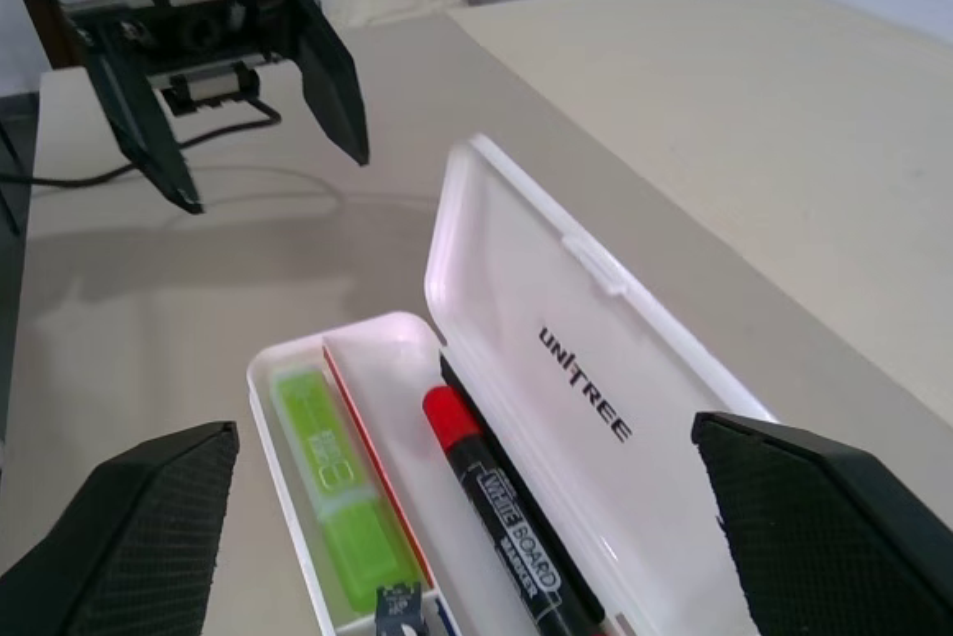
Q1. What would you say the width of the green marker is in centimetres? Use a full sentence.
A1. The breadth of the green marker is about 2.1 centimetres.

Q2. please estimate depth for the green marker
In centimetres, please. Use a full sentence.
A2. The estimated depth of the green marker from the camera is 21.2 centimetres.

